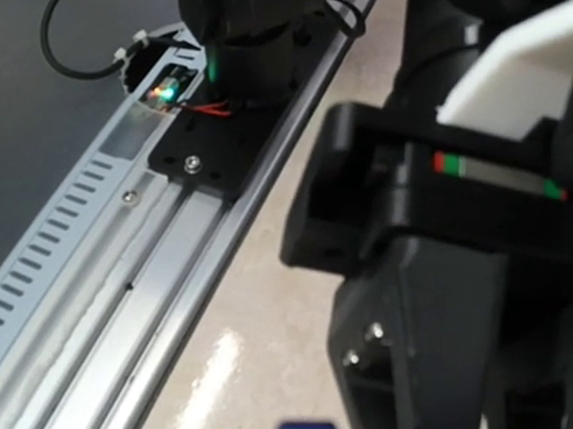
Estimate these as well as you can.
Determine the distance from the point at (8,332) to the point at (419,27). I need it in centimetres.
It's about 32.2 cm.

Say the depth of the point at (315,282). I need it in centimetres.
It's roughly 41.8 cm from the lens.

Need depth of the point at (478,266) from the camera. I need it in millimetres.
Depth: 128 mm.

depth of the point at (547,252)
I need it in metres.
Estimated at 0.131 m.

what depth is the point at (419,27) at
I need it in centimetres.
Maybe 18.4 cm.

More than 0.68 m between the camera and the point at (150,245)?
no

